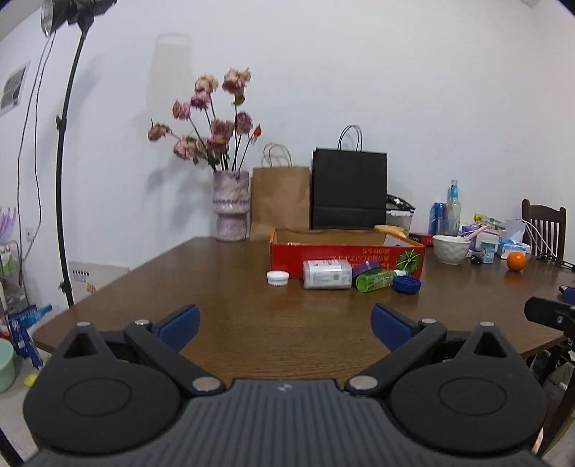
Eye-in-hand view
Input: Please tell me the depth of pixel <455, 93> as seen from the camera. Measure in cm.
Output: 88.5 cm
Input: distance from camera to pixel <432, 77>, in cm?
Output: 87.7 cm
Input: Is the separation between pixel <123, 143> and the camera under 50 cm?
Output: nope
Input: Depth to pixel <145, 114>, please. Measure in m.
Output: 0.930 m
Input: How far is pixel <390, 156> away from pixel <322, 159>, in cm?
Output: 30.2 cm
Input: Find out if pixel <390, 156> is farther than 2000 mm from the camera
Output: nope
